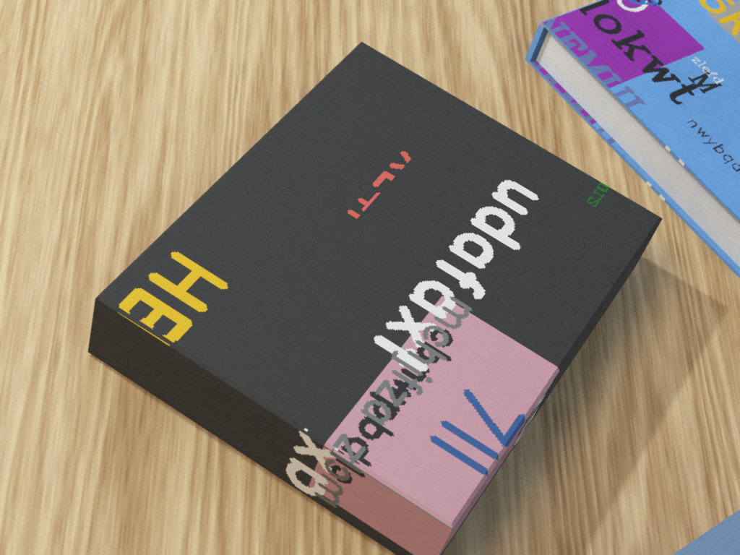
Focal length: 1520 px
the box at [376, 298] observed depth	34.8 cm
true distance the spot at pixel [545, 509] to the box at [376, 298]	6.2 cm
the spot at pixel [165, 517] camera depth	32.5 cm
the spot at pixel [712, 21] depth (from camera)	45.4 cm
